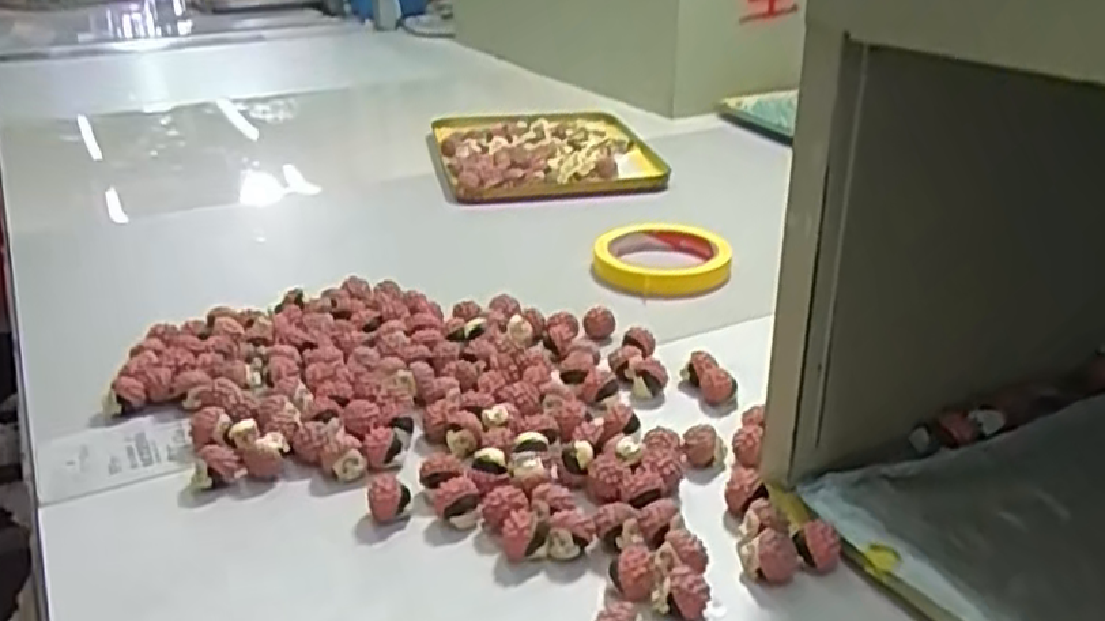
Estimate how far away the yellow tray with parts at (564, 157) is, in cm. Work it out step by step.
Edges: (433, 162), (656, 152)
Physical size: about 22.2 cm
Apparent size = sqrt((656 - 433)^2 + (162 - 152)^2) = 223 px
Focal length: about 950 px
Distance from the camera = focal length * physical size / apparent size = 950 * 22.2 / 223 = 94.6 cm
